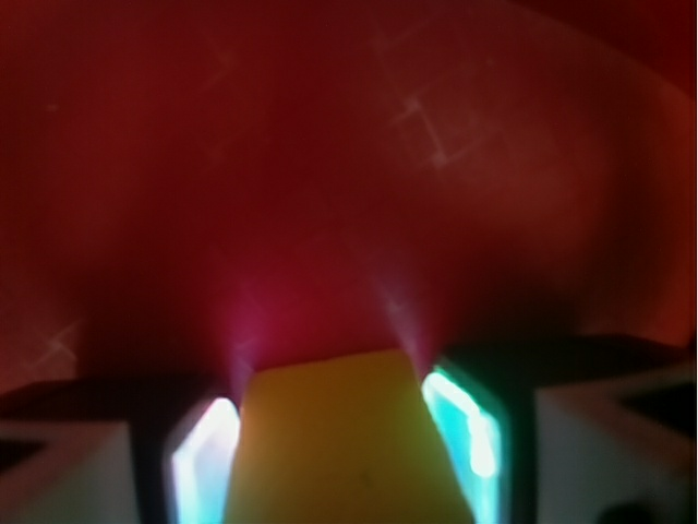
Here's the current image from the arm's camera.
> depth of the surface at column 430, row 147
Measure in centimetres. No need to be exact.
5cm
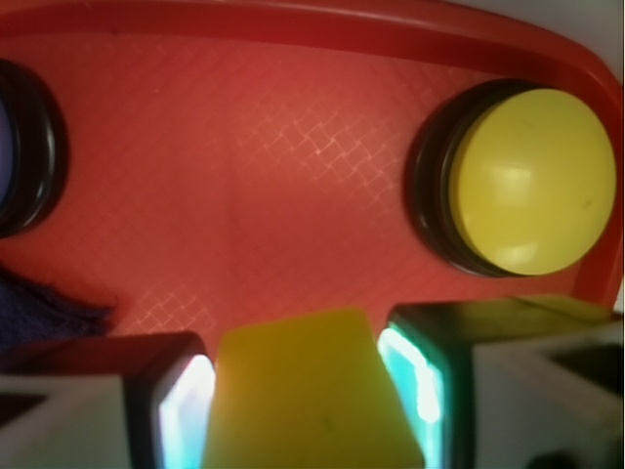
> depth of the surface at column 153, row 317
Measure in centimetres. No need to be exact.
16cm
